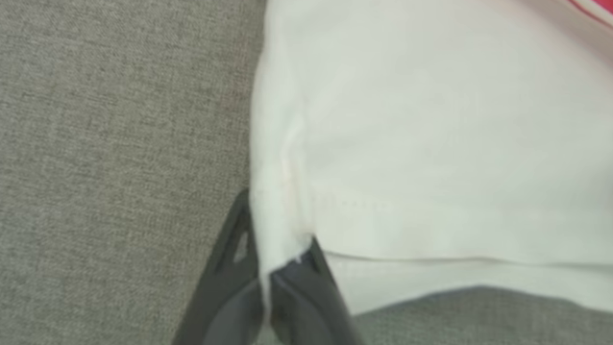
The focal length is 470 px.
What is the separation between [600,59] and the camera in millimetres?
158

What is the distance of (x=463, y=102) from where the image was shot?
15.4cm

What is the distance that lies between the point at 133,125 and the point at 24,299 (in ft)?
0.203

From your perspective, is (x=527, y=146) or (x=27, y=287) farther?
(x=527, y=146)

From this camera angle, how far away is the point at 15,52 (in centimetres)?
14.7

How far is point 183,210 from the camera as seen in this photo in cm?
14.4

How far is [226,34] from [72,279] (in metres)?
0.099

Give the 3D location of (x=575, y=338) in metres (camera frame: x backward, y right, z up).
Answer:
(-0.165, 0.089, -0.055)

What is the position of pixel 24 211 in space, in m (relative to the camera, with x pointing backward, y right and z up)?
(-0.131, -0.084, -0.012)

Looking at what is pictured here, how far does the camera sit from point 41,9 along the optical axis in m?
0.155

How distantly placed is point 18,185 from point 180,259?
5.4cm

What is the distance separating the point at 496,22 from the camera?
160mm

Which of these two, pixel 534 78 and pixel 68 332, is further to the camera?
pixel 534 78

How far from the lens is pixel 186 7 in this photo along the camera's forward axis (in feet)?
0.558

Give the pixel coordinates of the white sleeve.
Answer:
(451, 136)

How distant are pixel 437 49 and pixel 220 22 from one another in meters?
0.076

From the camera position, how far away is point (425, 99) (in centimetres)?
15.3
